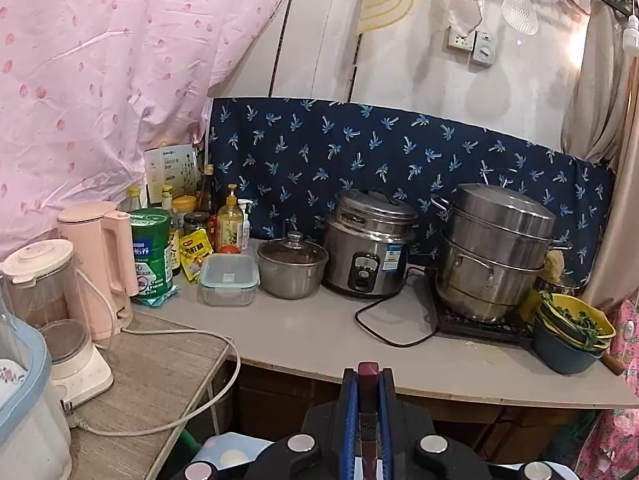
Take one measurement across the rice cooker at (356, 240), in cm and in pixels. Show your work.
Physical size ≈ 22.9 cm
Edges: (325, 236), (408, 249)
Size in pixels = √((408 − 325)² + (249 − 236)²) = 84 px
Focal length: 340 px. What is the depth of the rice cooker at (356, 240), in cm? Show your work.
Distance = focal length × physical size / size in pixels = 340 × 22.9 / 84 = 92.7 cm
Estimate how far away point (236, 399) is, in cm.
84.6
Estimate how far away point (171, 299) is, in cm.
74.0
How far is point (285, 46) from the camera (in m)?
0.951
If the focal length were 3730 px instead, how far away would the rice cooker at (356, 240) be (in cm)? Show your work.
Distance = focal length × physical size / size in pixels = 3730 × 22.9 / 84 = 1016.9 cm
